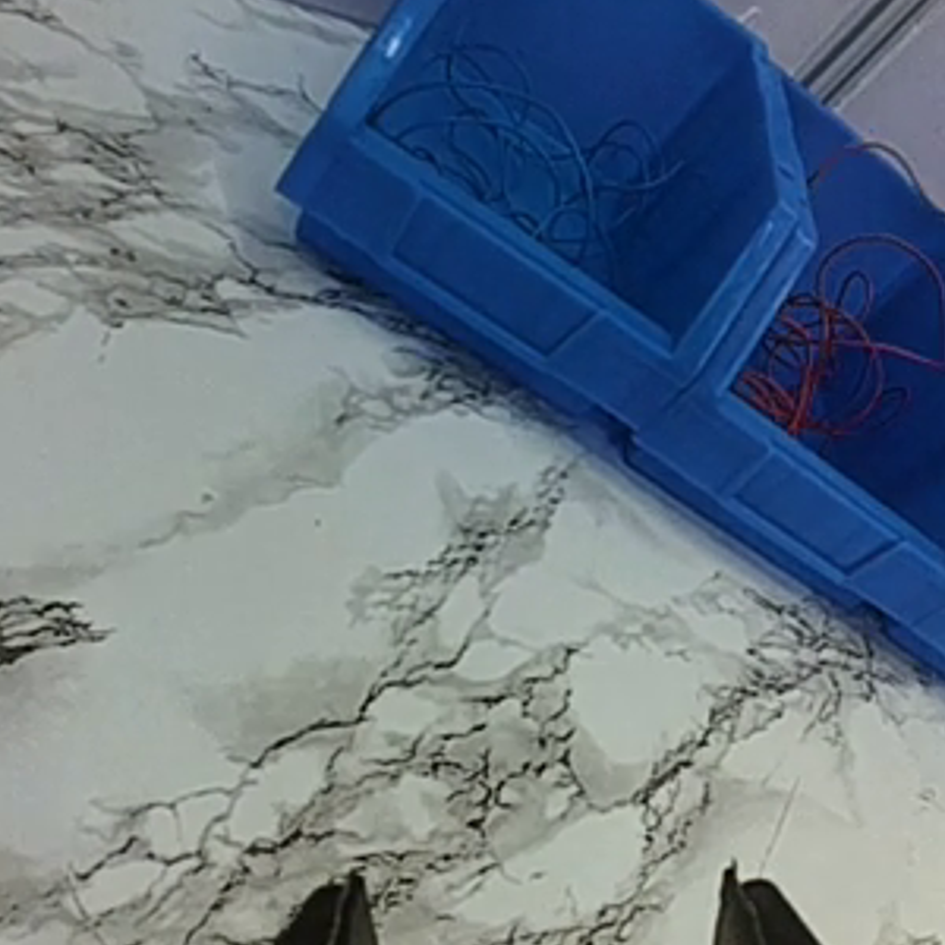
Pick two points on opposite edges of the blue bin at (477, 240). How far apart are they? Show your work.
Real span ≈ 16.0 cm
Edge pixels: (379, 32), (778, 297)
Span in the image = √((778 − 379)² + (297 − 32)²) = 479 px
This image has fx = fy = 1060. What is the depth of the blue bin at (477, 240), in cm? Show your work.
Depth = focal length × real span / span in the image = 1060 × 16.0 / 479 = 35.4 cm
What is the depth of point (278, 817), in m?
0.23
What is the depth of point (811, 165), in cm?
54.2
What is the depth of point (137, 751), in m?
0.22
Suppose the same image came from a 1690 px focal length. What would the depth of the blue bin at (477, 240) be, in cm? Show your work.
Depth = focal length × real span / span in the image = 1690 × 16.0 / 479 = 56.5 cm
